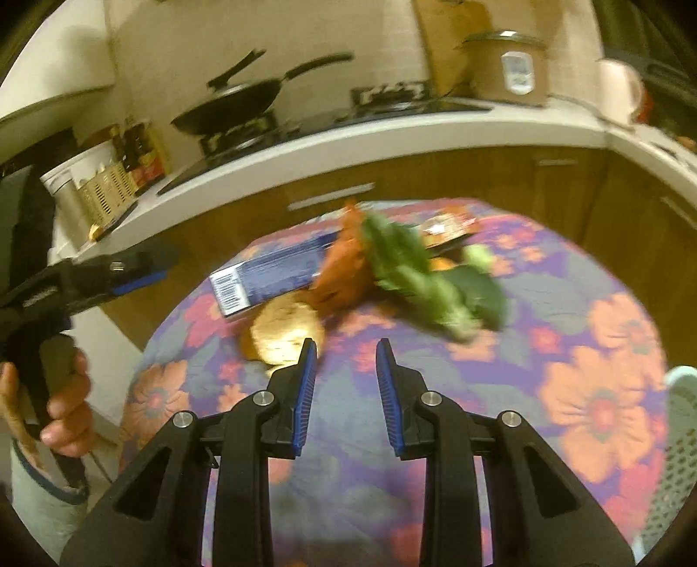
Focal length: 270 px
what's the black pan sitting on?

the stove

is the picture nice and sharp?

no, it's rather soft and blurry in places.

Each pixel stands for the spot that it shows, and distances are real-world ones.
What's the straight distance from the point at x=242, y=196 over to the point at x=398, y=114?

Estimated: 12.8 inches.

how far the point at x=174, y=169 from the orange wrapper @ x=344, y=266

About 39.2 inches, straight-line.

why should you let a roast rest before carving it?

resting lets the juices settle so the meat stays moist when you cut it.

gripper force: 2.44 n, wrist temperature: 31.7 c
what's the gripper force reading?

2.44 n

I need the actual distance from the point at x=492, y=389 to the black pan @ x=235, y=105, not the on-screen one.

The distance is about 27.1 inches.

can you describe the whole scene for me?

it's a kitchen with a table covered in a purple cloth with big orange and pink flowers, and a pile of mixed items in the middle. behind it, a curved counter with wooden cabinets runs around the room with cooking gear on top. black gripper jaws poke in from the bottom, and a hand holds another black device on the left.

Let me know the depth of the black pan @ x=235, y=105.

That's 19.0 inches.

